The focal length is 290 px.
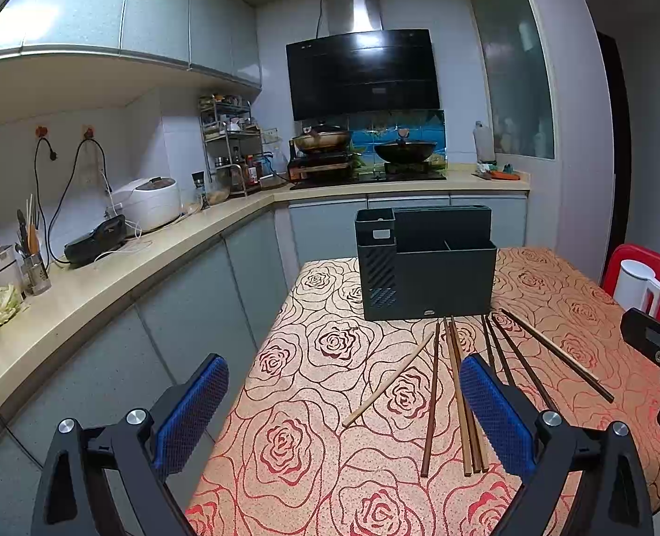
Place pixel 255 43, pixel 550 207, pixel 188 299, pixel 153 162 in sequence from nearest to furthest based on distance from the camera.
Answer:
pixel 188 299, pixel 550 207, pixel 153 162, pixel 255 43

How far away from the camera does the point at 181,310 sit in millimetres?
706

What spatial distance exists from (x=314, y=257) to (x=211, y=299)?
25.32 inches

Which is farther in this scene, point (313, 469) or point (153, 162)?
point (153, 162)

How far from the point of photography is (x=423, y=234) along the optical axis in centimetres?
42.4

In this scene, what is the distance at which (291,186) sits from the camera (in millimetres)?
1485

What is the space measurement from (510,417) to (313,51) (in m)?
1.848

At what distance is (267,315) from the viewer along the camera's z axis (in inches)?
48.72

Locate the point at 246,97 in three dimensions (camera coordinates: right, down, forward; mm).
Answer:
(-549, -1111, 1583)

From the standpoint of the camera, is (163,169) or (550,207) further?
(163,169)

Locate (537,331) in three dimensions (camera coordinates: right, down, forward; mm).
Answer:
(310, 93, 342)

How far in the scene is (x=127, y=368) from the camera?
495 millimetres

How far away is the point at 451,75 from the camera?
1.350m

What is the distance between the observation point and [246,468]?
0.754 feet

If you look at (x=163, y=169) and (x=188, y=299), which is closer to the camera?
(x=188, y=299)

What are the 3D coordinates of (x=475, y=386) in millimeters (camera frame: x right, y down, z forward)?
(54, 44, 91)

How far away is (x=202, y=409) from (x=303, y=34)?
203.1cm

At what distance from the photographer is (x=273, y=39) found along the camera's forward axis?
1441 mm

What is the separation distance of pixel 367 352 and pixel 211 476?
0.849ft

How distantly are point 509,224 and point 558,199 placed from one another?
33.9cm

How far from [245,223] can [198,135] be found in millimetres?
679

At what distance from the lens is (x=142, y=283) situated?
1.891 feet

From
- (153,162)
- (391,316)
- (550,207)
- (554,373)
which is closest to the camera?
(554,373)
